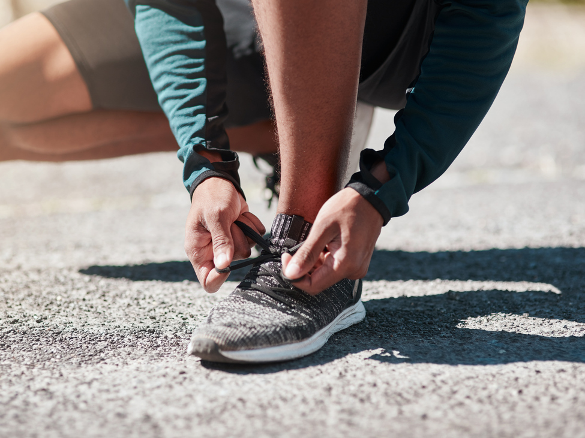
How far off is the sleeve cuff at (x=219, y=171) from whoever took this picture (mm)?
Roughly 1083 millimeters from the viewpoint.
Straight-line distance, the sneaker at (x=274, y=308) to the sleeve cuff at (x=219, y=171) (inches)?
Best guess: 7.4 inches.
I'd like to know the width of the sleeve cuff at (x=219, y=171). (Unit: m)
Around 0.073 meters across.
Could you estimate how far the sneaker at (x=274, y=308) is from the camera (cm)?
I'd estimate 100.7 centimeters.
